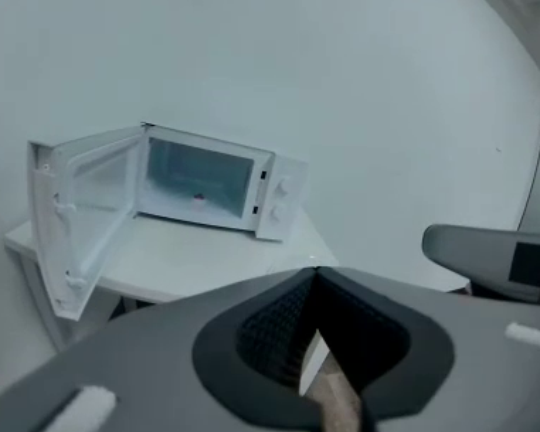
Input: How far away from the viewer does the microwave at pixel (213, 182) sit, in metres?
Output: Measured from the camera, the microwave at pixel (213, 182) is 0.802 metres away.
Input: does the spot at pixel (496, 128) exceed 0.4 metres in distance from the camera
Answer yes or no.
Output: yes
Input: depth of the spot at pixel (406, 186)
Measure in metres.
Output: The z-distance from the camera to the spot at pixel (406, 186) is 1.017 metres.
Input: Which one is less deep in the scene, the spot at pixel (207, 216) or the spot at pixel (270, 54)?
Output: Of the two, the spot at pixel (207, 216) and the spot at pixel (270, 54), the one nearest the camera is the spot at pixel (207, 216).
Input: Looking at this photo, what's the depth of the spot at pixel (448, 24), in metres?
Output: The spot at pixel (448, 24) has a depth from the camera of 0.637 metres.
Input: Along the viewing direction, how far away is the spot at pixel (387, 286), in metres?
Output: From the viewpoint of this photo, the spot at pixel (387, 286) is 0.084 metres away.
Input: Distance of the spot at pixel (364, 145) from the lens, in metres?
Output: As far as I can tell, the spot at pixel (364, 145) is 0.903 metres from the camera.
